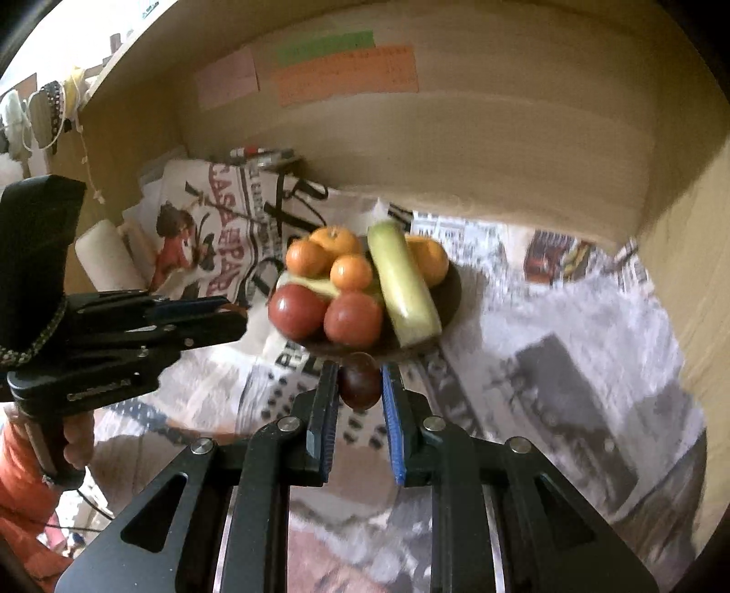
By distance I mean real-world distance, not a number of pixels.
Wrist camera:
line length pixel (235,128) to pixel (202,422) = 44 cm
deeper of pixel (202,422) and pixel (125,367) = Pixel (202,422)
pixel (341,119)–pixel (137,391) distance = 37 cm
farthest of pixel (235,128) and pixel (341,119) = Pixel (235,128)
camera proximity pixel (560,243) vs pixel (137,391) = Pixel (137,391)
sensor-to-pixel (267,105) distance = 33 cm
